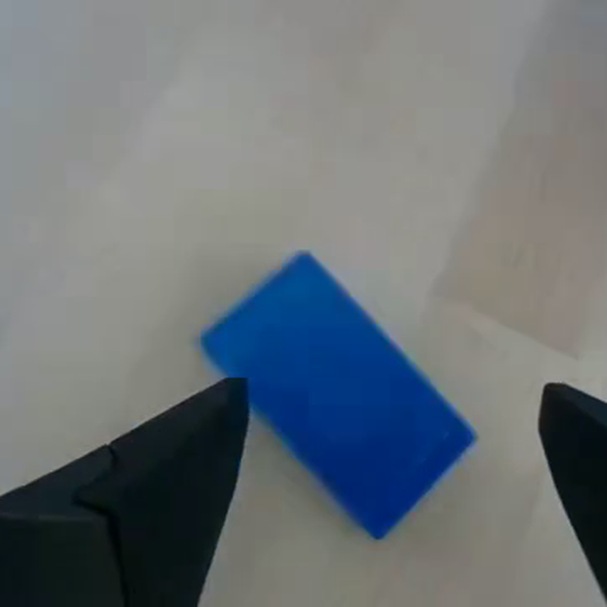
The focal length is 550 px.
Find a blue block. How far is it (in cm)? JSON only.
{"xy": [371, 429], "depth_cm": 12.8}
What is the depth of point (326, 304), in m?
0.14
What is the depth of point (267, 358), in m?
0.13
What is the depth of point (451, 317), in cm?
15.4
